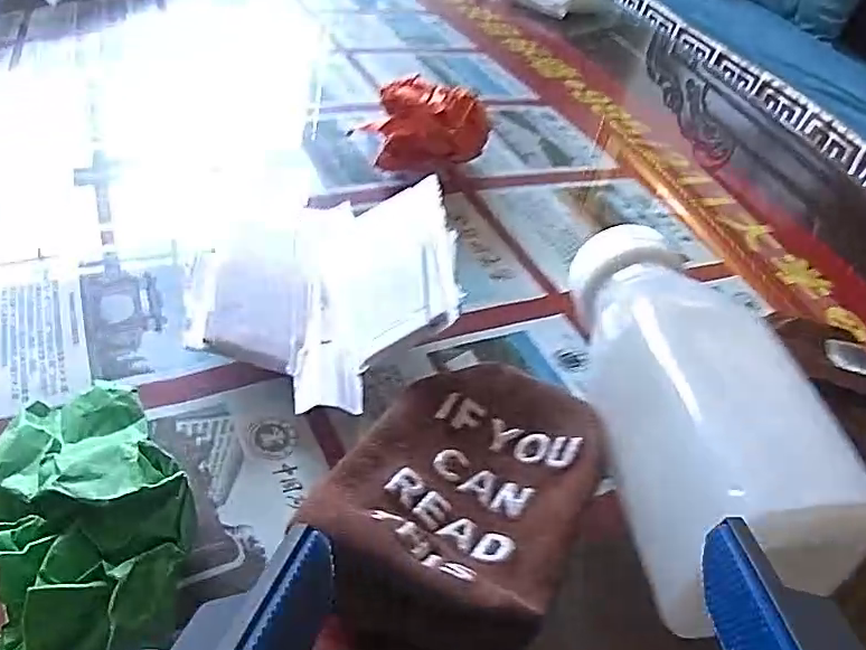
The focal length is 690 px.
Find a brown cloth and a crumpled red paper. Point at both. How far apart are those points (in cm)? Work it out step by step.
Brown cloth: at (454, 496), depth ≈ 17.2 cm
Crumpled red paper: at (431, 123), depth ≈ 27.3 cm
Offset in the image plane ≈ 13.4 cm
Depth offset = 27.3 − 17.2 = 10.1 cm
Straight-line distance = √(offset in the image plane² + depth offset²) = √(13.4² + 10.1²) = 16.8 cm
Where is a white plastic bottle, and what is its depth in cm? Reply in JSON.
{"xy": [712, 429], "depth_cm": 15.4}
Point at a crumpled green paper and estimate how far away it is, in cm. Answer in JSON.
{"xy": [85, 520], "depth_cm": 12.1}
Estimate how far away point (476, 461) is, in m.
0.184
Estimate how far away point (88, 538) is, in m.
0.120
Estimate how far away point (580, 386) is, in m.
0.231
